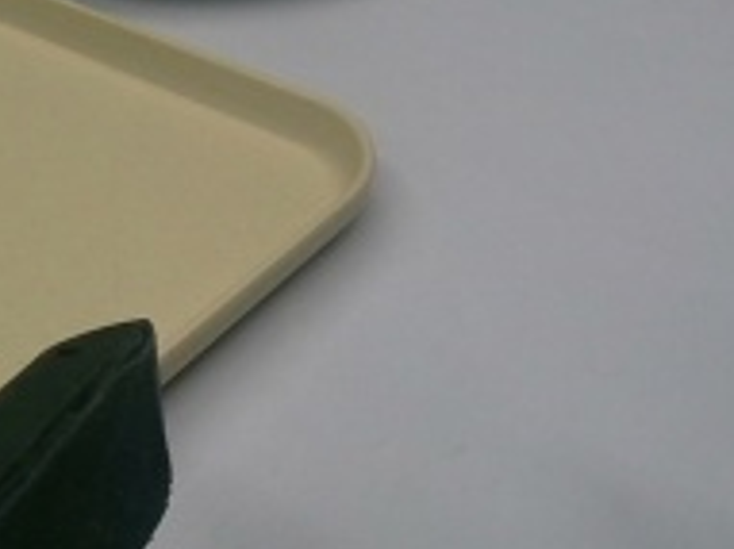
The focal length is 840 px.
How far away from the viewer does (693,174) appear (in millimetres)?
252

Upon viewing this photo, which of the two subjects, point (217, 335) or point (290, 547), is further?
point (217, 335)

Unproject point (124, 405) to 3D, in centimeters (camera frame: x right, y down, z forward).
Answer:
(-2.3, 1.3, 8.2)

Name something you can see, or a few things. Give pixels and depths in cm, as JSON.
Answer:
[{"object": "tray", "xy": [313, 224], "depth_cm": 20.0}]

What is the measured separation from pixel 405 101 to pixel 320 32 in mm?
54

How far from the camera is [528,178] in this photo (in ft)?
0.804

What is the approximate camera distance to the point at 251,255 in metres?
0.211

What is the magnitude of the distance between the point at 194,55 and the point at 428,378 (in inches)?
5.02

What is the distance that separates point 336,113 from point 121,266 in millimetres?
71

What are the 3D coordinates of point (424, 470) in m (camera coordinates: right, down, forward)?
(0.012, 0.040, 0.167)

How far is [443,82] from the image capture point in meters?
0.284

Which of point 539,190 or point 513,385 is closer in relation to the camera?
point 513,385

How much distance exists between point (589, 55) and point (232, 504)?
22.1cm

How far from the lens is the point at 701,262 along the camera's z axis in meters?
0.221

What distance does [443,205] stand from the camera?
233mm

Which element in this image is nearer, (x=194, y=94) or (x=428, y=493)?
(x=428, y=493)

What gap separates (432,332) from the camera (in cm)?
19.6

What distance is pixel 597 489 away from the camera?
0.165m
